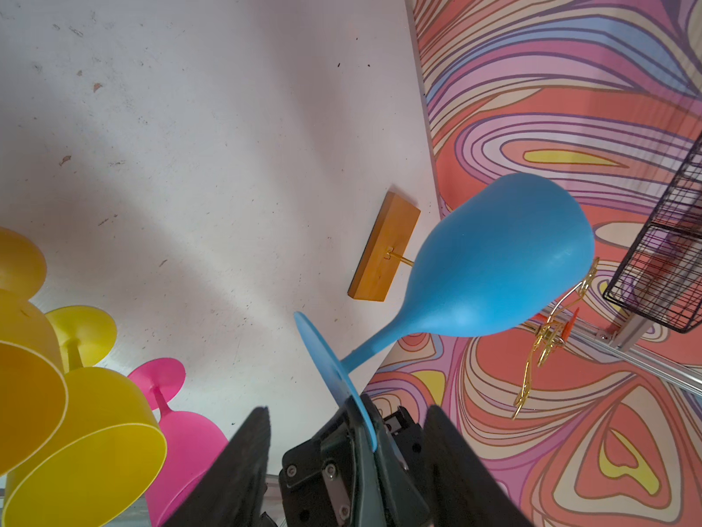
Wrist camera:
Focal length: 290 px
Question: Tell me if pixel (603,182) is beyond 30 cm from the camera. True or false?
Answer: true

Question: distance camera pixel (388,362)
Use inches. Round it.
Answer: 36 in

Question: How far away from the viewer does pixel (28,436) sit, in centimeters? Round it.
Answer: 16 cm

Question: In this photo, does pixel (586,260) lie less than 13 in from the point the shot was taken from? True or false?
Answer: true

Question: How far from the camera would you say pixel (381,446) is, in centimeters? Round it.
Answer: 14 cm

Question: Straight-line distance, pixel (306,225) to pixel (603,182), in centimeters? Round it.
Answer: 51 cm

